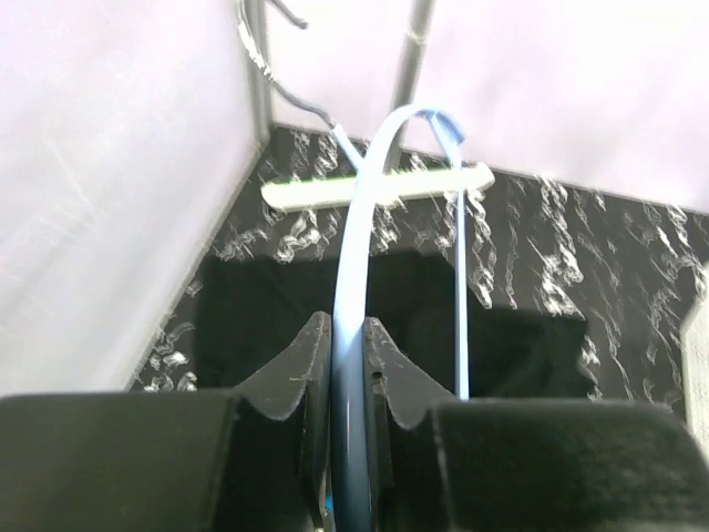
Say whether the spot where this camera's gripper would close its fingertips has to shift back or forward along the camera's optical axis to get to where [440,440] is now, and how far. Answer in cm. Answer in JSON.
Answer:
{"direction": "back", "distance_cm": 11.4}

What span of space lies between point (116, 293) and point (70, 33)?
0.822 ft

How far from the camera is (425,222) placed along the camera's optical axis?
67.7cm

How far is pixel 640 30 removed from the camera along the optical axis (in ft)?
1.828

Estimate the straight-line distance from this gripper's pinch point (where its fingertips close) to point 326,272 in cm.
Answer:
44.3

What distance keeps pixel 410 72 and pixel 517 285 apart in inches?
12.74

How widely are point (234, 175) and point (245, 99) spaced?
0.411 feet

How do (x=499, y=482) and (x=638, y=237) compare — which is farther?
(x=638, y=237)

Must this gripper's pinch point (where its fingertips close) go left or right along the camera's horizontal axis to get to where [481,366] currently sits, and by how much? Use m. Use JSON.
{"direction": "right", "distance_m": 0.120}

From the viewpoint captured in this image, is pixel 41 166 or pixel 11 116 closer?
pixel 11 116

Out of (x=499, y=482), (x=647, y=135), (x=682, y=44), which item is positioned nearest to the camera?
(x=499, y=482)

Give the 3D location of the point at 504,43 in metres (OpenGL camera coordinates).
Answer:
(0.210, 0.320, -0.605)

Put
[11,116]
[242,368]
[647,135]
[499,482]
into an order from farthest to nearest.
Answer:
1. [647,135]
2. [242,368]
3. [11,116]
4. [499,482]

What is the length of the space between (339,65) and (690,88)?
50.7 centimetres

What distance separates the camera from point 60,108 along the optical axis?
34.7 cm

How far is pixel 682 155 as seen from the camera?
68.2 centimetres

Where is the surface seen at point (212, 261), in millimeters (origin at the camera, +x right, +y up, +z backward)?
(-196, 12, -586)

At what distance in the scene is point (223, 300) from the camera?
21.69 inches

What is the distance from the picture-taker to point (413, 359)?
0.436 m

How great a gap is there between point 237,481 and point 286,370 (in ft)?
0.176

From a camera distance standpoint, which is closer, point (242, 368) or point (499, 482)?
point (499, 482)

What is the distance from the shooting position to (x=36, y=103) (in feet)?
1.066

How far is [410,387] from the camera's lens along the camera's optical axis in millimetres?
86

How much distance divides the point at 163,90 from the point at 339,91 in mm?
321

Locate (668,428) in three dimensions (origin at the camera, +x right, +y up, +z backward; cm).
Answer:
(2.4, -1.2, -3.3)

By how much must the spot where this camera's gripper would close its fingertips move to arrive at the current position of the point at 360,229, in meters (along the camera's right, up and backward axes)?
(0.003, 0.033, -0.004)

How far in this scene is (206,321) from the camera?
20.98 inches
